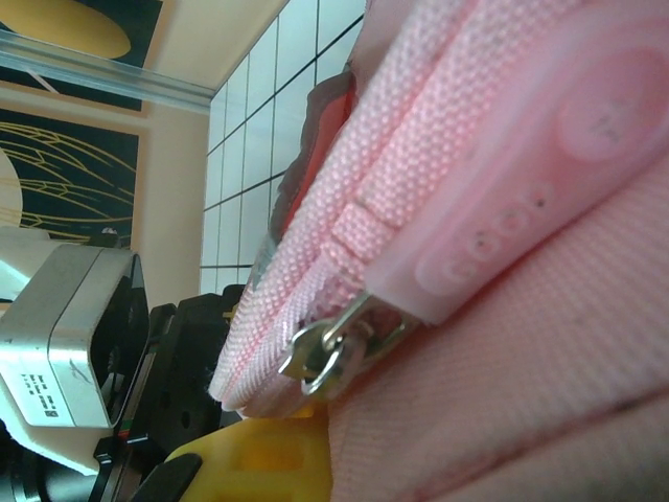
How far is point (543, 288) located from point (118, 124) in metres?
0.820

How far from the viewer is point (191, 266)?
77.1 cm

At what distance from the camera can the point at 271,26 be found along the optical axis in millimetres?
505

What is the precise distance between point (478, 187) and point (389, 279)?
1.9cm

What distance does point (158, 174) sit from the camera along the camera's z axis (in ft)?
2.481

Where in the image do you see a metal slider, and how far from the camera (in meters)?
(335, 350), 0.067 meters

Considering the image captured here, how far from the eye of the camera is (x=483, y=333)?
0.064 m

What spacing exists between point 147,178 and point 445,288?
78.4 cm

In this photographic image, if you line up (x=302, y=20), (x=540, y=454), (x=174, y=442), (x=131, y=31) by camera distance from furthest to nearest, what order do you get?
1. (x=131, y=31)
2. (x=302, y=20)
3. (x=174, y=442)
4. (x=540, y=454)

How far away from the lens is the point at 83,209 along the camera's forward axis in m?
0.700

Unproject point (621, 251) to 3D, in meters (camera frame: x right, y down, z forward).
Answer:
(0.040, -0.001, 0.057)

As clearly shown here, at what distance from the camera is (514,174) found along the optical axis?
58mm

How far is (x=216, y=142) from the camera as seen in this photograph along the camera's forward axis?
0.688m

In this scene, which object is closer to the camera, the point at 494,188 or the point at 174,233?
the point at 494,188

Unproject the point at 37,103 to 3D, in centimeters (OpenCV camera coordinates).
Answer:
(-48.7, -25.0, 67.0)

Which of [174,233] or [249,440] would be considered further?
[174,233]

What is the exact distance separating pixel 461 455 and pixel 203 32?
2.228 feet

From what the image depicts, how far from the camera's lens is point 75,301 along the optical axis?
10.8cm
